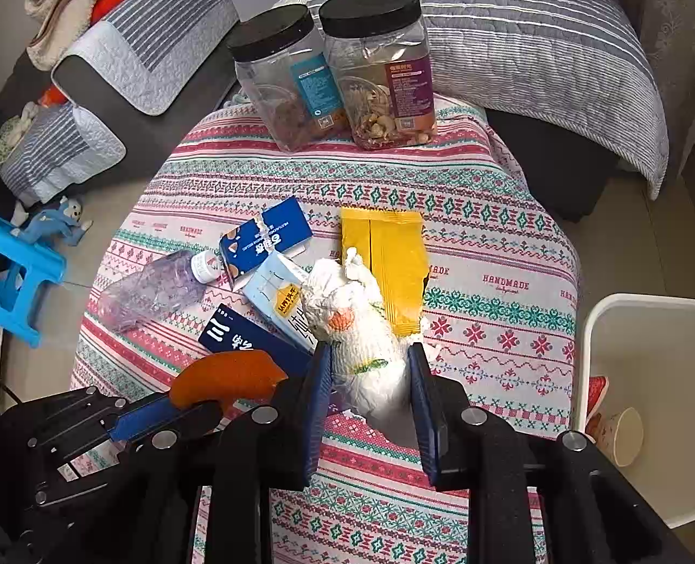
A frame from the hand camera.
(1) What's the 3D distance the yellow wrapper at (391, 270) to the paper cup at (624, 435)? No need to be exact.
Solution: Going straight from the yellow wrapper at (391, 270) to the paper cup at (624, 435) covers 41 cm.
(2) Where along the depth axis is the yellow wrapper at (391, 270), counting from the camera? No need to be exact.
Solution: The z-distance from the camera to the yellow wrapper at (391, 270) is 26 cm.
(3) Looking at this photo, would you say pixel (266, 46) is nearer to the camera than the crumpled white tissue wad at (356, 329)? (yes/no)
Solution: No.
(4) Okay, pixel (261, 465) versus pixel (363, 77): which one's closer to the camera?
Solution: Comparing pixel (261, 465) with pixel (363, 77), the nearer to the camera is pixel (261, 465).
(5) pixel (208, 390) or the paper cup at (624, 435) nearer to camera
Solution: In the comparison between pixel (208, 390) and the paper cup at (624, 435), the closer to the camera is pixel (208, 390).
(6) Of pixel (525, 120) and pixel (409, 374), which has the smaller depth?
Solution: Of pixel (525, 120) and pixel (409, 374), the camera is closer to pixel (409, 374).
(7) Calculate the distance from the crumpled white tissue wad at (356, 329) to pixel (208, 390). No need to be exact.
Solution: The distance from the crumpled white tissue wad at (356, 329) to pixel (208, 390) is 8 cm.
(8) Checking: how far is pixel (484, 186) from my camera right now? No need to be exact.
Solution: Looking through the camera, pixel (484, 186) is about 28 cm away.
